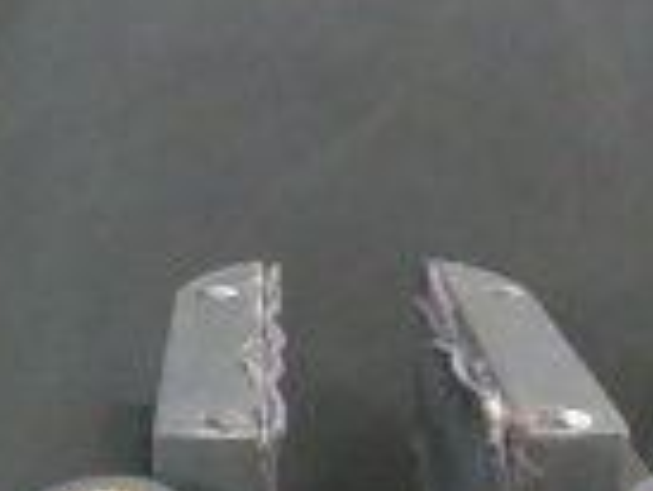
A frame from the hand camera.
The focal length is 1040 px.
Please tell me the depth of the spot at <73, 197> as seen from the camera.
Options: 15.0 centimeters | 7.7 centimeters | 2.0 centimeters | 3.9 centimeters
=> 15.0 centimeters
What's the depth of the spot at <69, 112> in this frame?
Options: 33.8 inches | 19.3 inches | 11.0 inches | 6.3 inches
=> 6.3 inches
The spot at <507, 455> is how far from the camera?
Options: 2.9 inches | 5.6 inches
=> 2.9 inches
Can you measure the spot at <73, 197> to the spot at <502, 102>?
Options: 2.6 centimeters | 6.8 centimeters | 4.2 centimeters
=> 6.8 centimeters
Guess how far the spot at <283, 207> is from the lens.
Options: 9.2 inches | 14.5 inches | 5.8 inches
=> 5.8 inches
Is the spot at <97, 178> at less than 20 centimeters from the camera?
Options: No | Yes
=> Yes
